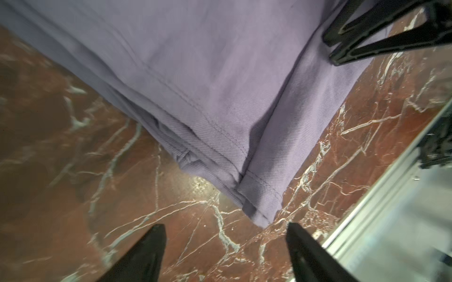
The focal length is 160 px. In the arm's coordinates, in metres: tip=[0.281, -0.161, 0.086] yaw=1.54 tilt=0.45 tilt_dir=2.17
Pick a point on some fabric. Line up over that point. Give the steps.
Fabric: at (201, 67)
Spot straight below the gripper: (199, 178)
Error right in the image ≈ 0.000 m
Error up in the image ≈ 0.096 m
Image right, in the arm's axes = (cos(yaw), sin(yaw)) = (cos(1.54), sin(1.54)) = (0.031, 1.000)
Image up, in the arm's axes = (-sin(yaw), cos(yaw)) = (-1.000, 0.031)
Move = error right × image right + error up × image up = 0.000 × (0.031, 1.000) + 0.096 × (-1.000, 0.031) = (-0.096, 0.003) m
Target = tip + move = (0.281, -0.161) + (-0.096, 0.003) = (0.185, -0.158) m
Distance to move = √((-0.096)² + 0.003²) = 0.096 m
Lined up before the move (within 0.02 m)? 0.096 ≥ 0.02, so no
